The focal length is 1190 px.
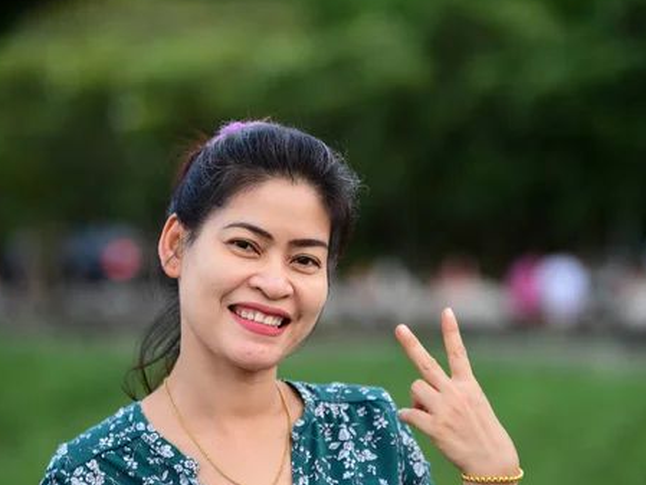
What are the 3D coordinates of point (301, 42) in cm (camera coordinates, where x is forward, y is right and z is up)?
(2115, -38, 355)

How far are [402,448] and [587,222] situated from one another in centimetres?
1491

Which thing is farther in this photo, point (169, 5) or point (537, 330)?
point (169, 5)

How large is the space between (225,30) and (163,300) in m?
21.9

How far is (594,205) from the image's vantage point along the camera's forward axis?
16066 millimetres

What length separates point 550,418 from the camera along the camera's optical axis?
1053 centimetres

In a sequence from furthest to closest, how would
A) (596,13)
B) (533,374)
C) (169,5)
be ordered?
(169,5) → (596,13) → (533,374)

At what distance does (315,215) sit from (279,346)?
0.23 metres

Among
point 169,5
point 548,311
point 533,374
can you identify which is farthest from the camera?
point 169,5

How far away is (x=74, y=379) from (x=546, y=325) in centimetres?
552

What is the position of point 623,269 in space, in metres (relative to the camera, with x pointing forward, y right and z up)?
(16.02, 4.05, -0.37)

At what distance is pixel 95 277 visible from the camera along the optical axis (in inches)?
1013

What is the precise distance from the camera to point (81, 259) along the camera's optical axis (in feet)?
86.2

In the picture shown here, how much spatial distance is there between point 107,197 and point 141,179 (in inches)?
39.0

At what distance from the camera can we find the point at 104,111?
66.1 feet

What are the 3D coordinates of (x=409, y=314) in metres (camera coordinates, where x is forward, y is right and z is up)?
(15.12, 1.10, -0.91)

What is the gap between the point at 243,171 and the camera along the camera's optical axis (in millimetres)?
2029

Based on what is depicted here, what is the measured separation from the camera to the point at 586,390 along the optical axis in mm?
10754

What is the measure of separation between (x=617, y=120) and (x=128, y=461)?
520 inches

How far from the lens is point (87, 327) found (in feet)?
54.9

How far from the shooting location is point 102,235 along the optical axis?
27040 mm

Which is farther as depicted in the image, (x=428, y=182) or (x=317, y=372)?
(x=428, y=182)

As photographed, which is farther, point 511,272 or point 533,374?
point 511,272
